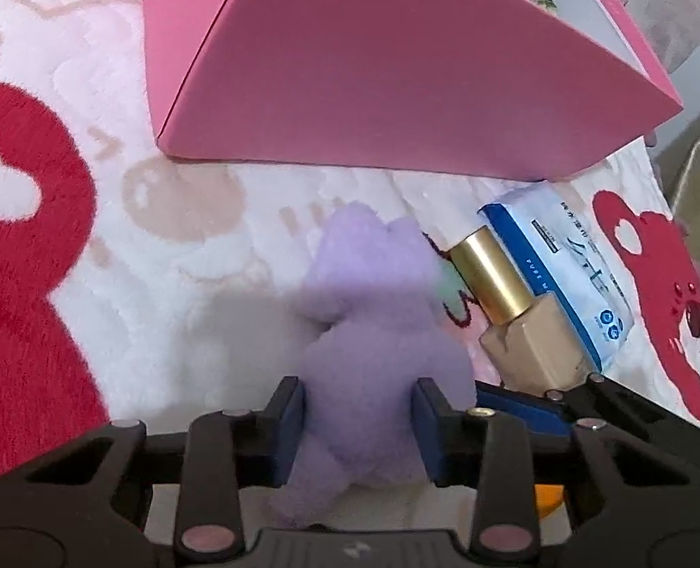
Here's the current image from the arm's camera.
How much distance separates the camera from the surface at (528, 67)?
about 6.9 in
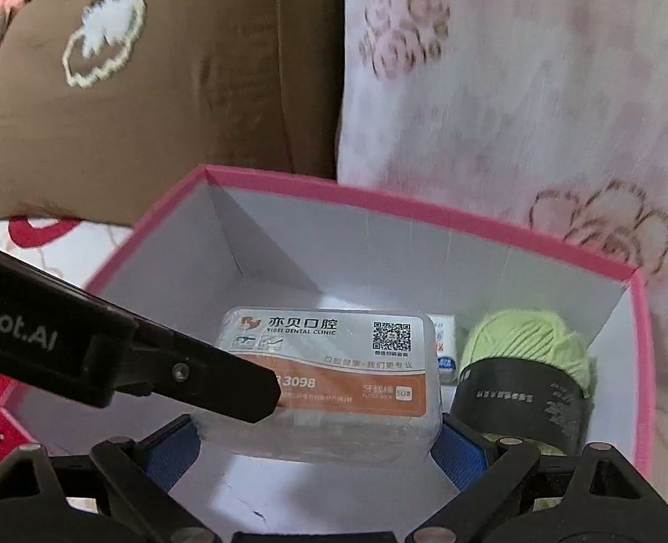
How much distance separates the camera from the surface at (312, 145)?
about 12.0 in
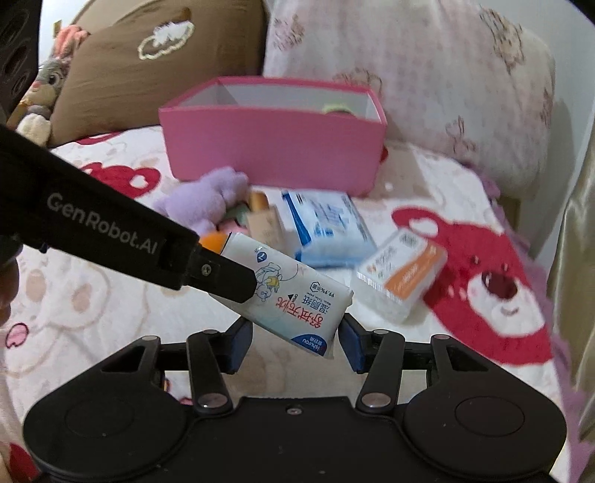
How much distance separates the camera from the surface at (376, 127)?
about 10.9 in
